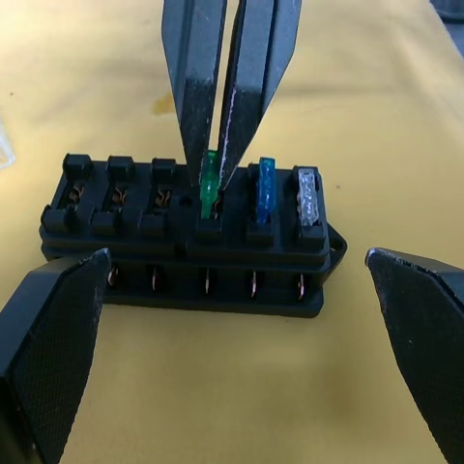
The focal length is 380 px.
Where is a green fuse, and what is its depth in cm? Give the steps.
Position in the image: (209, 188)
Opposite edges: (206, 218), (213, 150)
Size in pixels = sqrt((213 - 206)^2 + (218 - 150)^2) = 68 px
Real size ≈ 1.9 cm
Distance = focal length * real size / size in pixels = 380 * 1.9 / 68 = 10.6 cm
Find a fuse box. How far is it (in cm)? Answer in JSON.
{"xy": [188, 233], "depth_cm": 10.9}
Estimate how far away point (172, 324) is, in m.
0.119
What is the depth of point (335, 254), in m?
0.126
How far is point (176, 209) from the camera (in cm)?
11.4
